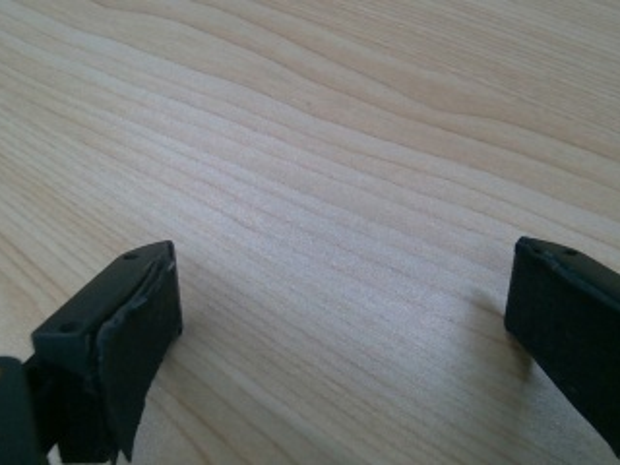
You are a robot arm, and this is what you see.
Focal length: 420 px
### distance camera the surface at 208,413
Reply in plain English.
Relative to the camera, the surface at 208,413 sits at a depth of 9.3 centimetres.

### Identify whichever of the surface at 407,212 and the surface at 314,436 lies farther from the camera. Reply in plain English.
Between the surface at 407,212 and the surface at 314,436, the object deeper in the scene is the surface at 407,212.

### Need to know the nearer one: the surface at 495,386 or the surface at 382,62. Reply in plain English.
The surface at 495,386 and the surface at 382,62 differ in depth, and the closer of them is the surface at 495,386.

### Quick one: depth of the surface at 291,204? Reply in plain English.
Seen from the camera, the surface at 291,204 lies at a depth of 11.9 centimetres.

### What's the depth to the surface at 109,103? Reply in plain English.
In camera coordinates, the surface at 109,103 has a depth of 13.8 centimetres.

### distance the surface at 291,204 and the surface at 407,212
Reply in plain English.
The distance from the surface at 291,204 to the surface at 407,212 is 3.3 centimetres.

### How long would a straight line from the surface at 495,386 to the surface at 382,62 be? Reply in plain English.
From the surface at 495,386 to the surface at 382,62 it is 11.0 centimetres.

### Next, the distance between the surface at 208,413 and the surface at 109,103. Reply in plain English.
Straight-line distance, the surface at 208,413 to the surface at 109,103: 10.3 centimetres.

